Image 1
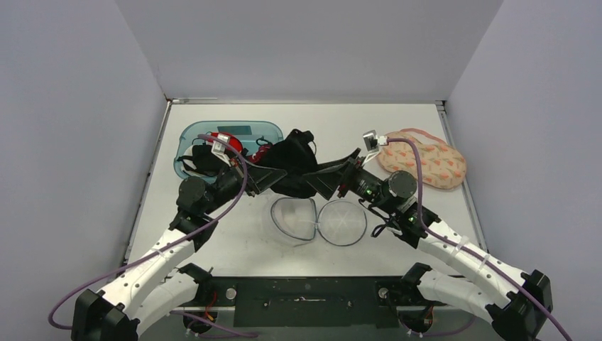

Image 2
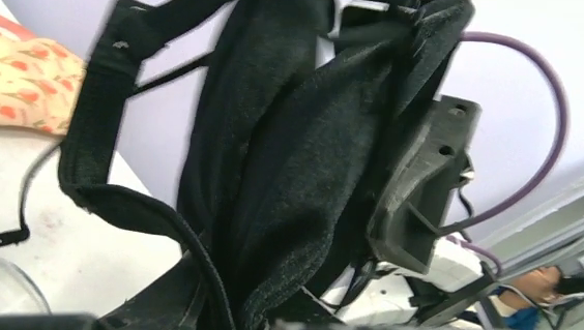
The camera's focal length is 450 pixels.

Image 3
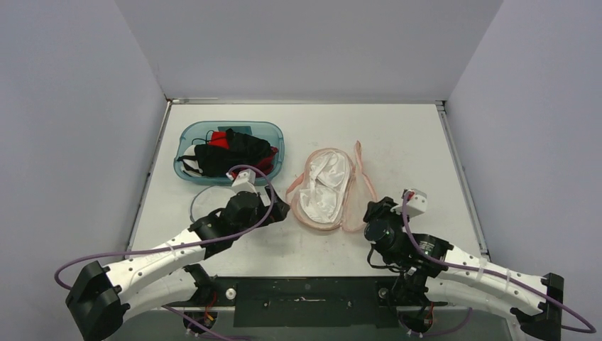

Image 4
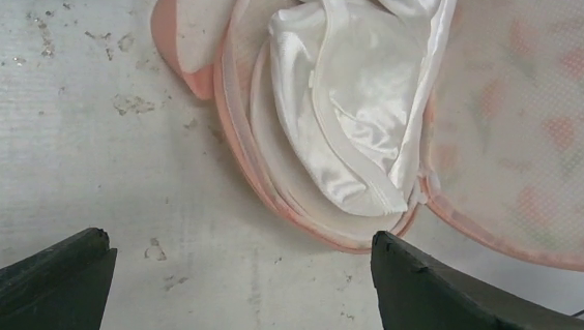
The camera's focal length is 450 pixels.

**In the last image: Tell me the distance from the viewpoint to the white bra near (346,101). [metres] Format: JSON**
{"value_m": 0.275}

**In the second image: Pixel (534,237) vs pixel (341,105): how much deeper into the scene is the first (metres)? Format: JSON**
{"value_m": 0.753}

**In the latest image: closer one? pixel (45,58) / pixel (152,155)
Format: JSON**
{"value": "pixel (45,58)"}

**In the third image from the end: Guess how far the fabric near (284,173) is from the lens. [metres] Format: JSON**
{"value_m": 0.107}

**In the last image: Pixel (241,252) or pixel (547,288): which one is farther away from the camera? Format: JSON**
{"value": "pixel (547,288)"}

